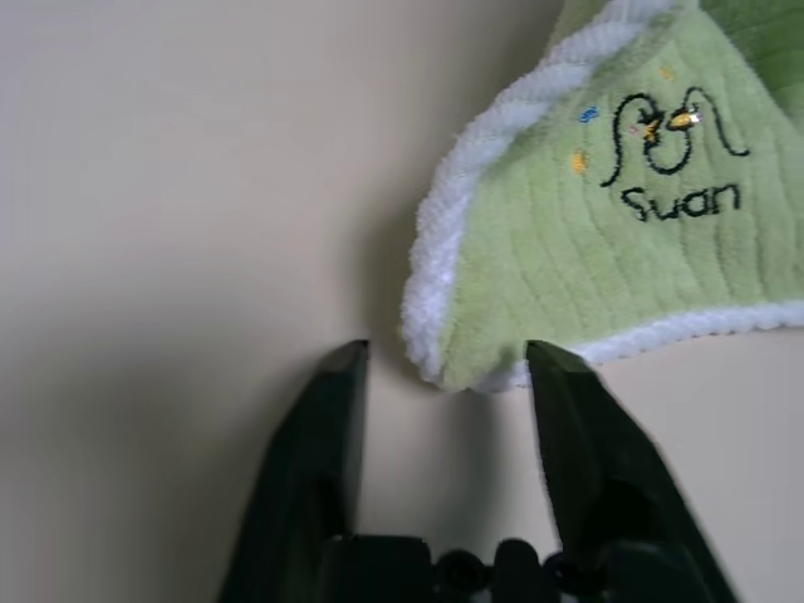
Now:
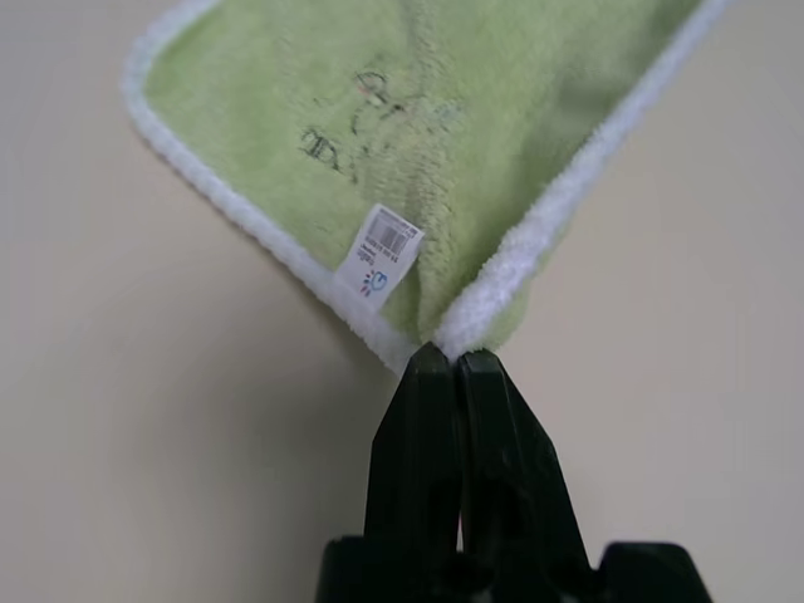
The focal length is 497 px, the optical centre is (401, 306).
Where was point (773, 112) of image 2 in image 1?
[745, 424]
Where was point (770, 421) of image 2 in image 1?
out of view
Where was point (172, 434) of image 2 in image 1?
out of view
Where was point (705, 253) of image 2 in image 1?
out of view
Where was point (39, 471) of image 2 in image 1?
out of view
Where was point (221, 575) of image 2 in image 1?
out of view
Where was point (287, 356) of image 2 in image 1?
out of view
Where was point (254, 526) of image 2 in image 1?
out of view
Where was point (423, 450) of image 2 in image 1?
on the gripper
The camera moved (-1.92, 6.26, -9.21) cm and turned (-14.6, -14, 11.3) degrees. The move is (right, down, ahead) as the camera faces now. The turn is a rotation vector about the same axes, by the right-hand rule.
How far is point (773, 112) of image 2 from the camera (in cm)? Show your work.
Match in image 1: (745, 424)
Lens distortion: small
Without the rotation = (745, 424) rotated by (14.6, 14, -11.3) degrees = (968, 209)
Parallax in x = 968 - 773 = 195 px
Pixels from centre = 968 - 401 = 567 px
Depth = (focal length * move right - pixels from centre * move ahead) / parallax = (497 * (-1.92) - 567 * (-9.21)) / 195 = (-954.24 - (-5222.07)) / 195 = 4267.83 / 195 = 21.9 cm
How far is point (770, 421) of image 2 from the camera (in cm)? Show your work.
Match in image 1: out of view, so can't triangulate
Estimated depth ≈ 19.2 cm
